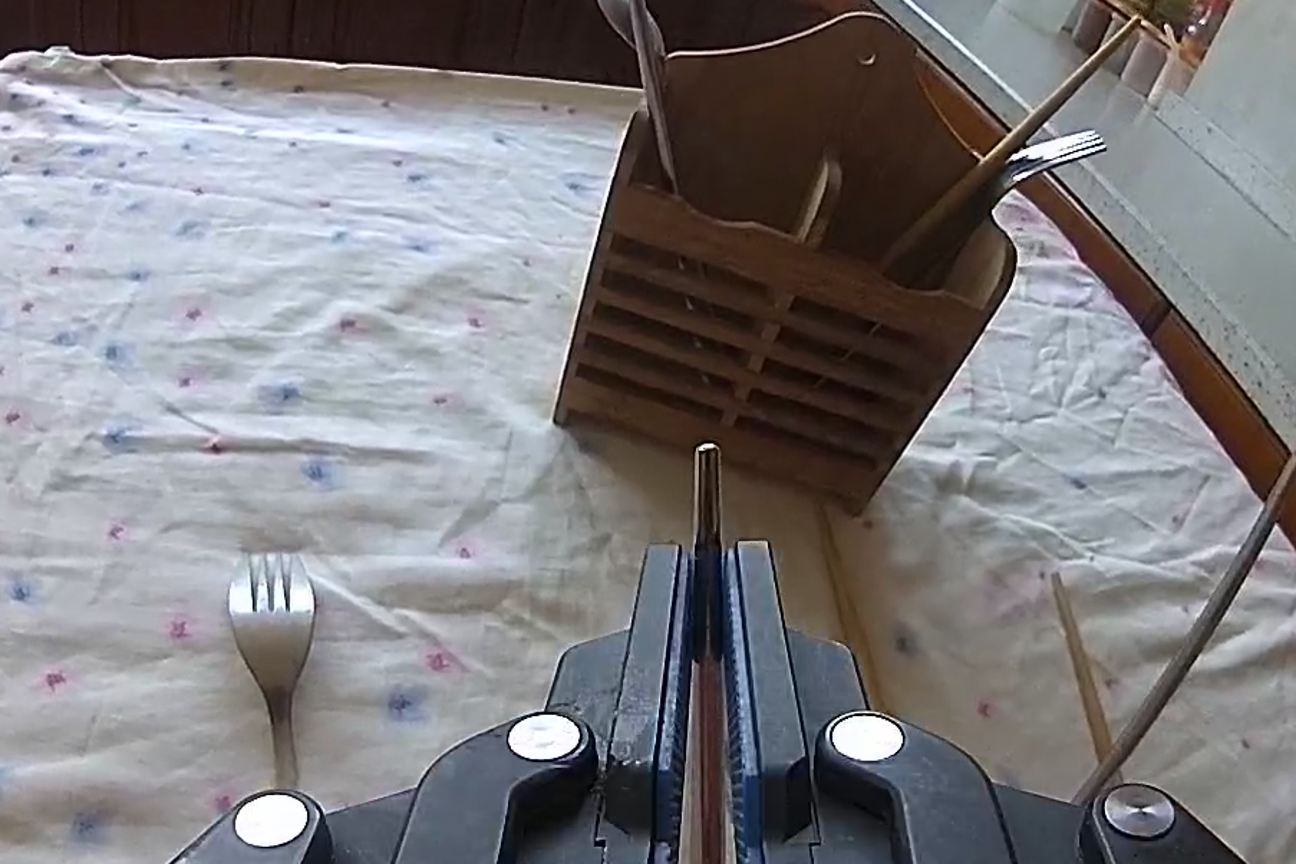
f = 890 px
the slatted wooden utensil holder breadth (mm) = 144
measured depth of the slatted wooden utensil holder (mm) = 327
farther from camera (the fork vs the flowered tablecloth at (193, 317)) = flowered tablecloth
